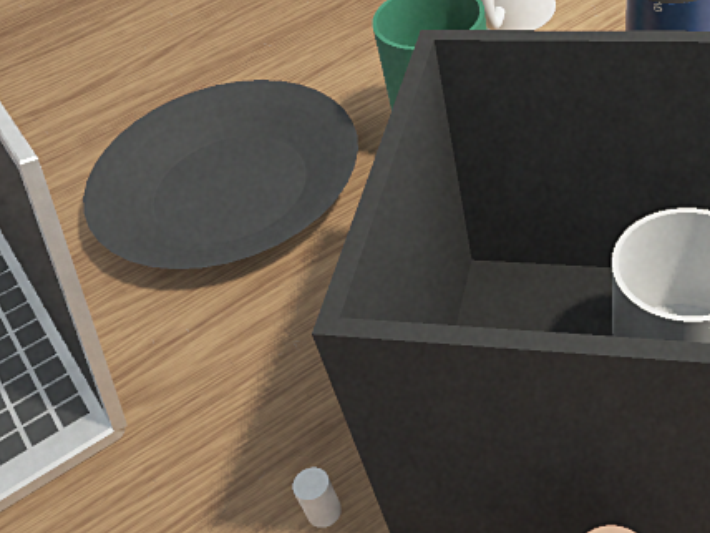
Depth to the cap @ (317, 497), please.
Answer:
About 48.0 centimetres.
Could you work out the distance between point (661, 515) and the cap @ (317, 497)?
Answer:
About 17.1 centimetres.
Point (661, 515) is how far from the camera?
Answer:
About 40.8 centimetres.
Tell me the distance from the camera to point (350, 266).
Answer:
About 38.8 centimetres.
Could you estimate how far point (102, 115) is from the camera?
Answer:
About 79.6 centimetres.
Estimate the camera's range to point (375, 469).
Answer:
About 43.8 centimetres.
Tell me how far into the scene point (126, 141) sits, measured from the camera.
Answer:
About 72.9 centimetres.
